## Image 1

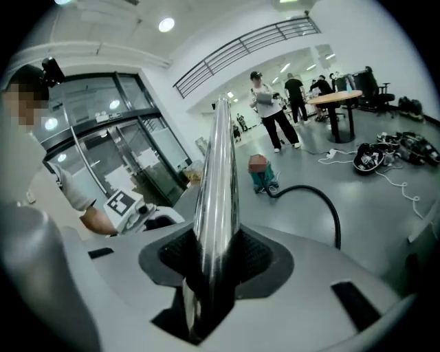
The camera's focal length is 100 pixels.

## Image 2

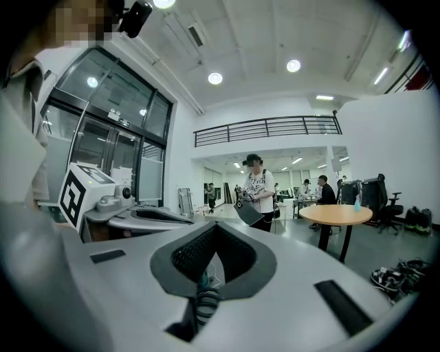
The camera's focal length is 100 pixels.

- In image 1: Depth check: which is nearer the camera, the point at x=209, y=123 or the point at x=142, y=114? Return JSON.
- {"value": "point at x=142, y=114"}
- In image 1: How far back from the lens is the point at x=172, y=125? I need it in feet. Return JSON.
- {"value_ft": 10.6}
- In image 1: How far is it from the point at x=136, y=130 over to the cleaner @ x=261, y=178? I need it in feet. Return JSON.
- {"value_ft": 10.2}
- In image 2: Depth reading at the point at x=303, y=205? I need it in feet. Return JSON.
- {"value_ft": 9.6}
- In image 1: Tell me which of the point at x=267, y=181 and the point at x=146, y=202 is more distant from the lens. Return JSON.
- {"value": "point at x=146, y=202"}
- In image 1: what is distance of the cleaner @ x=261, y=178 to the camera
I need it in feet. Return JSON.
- {"value_ft": 4.1}
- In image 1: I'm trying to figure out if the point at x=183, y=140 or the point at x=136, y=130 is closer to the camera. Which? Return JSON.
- {"value": "point at x=136, y=130"}
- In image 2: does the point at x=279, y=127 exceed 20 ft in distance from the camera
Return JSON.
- {"value": false}
